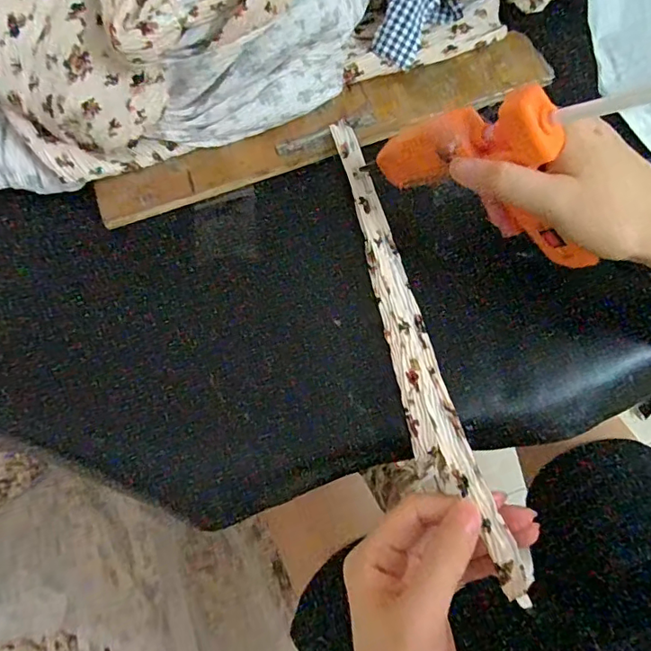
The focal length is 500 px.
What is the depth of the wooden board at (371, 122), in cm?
39.8
